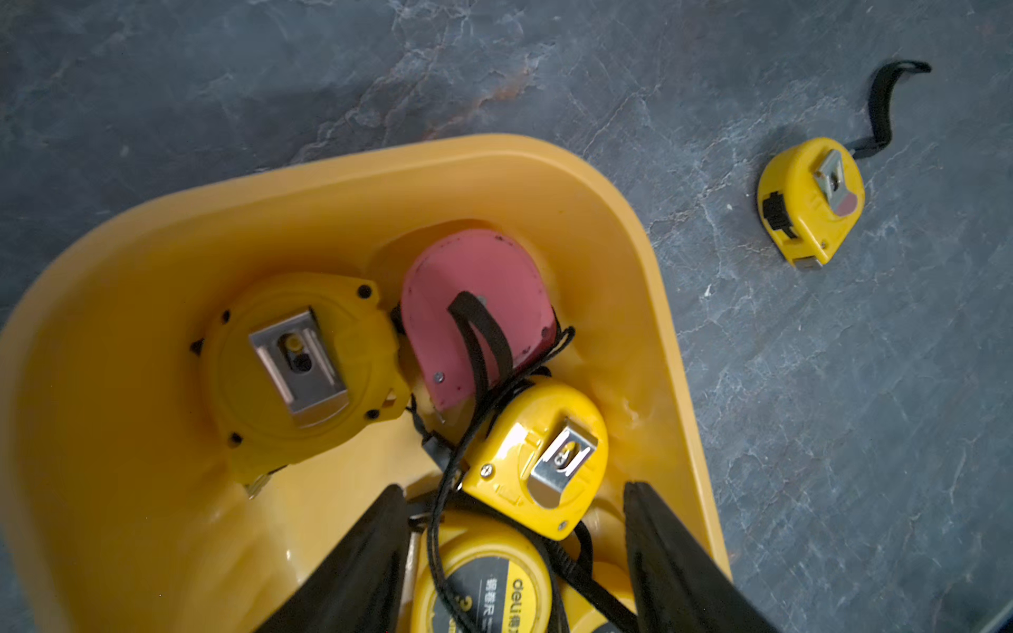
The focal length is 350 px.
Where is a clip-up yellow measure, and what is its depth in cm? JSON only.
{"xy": [810, 196], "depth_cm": 19.1}
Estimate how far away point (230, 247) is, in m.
0.094
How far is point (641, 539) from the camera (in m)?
0.084
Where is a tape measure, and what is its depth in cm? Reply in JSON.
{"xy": [300, 374], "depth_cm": 11.4}
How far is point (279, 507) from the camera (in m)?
0.136
